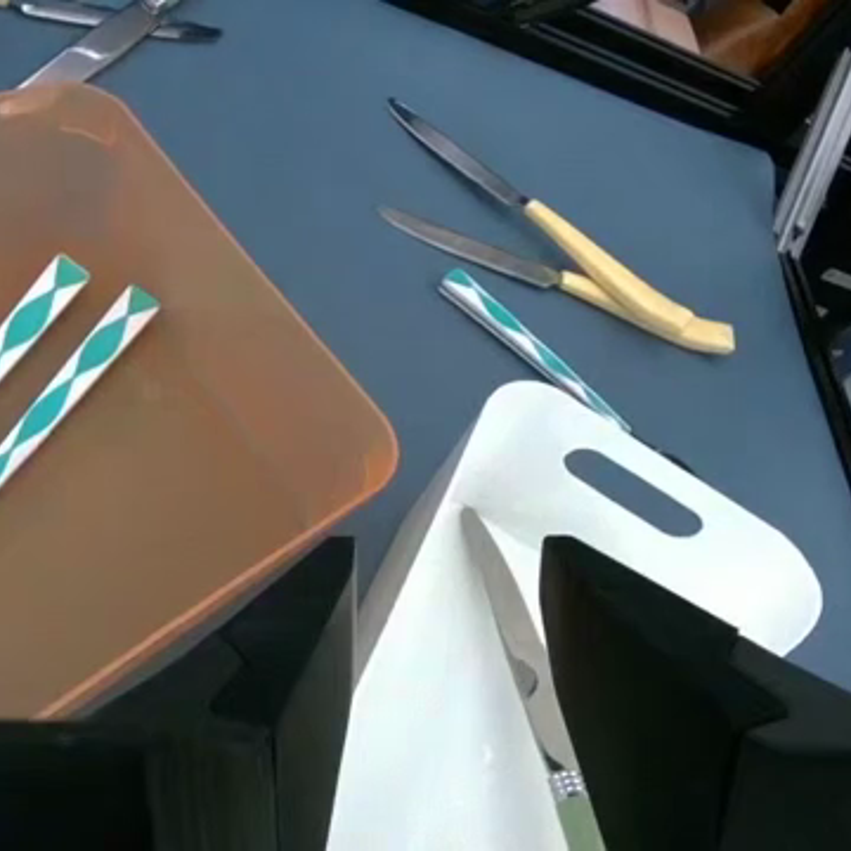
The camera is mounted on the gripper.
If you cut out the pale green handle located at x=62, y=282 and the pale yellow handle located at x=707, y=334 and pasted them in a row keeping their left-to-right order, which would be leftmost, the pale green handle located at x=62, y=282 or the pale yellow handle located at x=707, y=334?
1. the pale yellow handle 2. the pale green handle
2.
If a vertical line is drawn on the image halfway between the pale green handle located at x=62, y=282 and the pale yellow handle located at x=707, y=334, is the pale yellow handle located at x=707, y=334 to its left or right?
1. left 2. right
2.
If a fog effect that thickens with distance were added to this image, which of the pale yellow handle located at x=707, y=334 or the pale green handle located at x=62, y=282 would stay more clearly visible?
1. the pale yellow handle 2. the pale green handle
2.
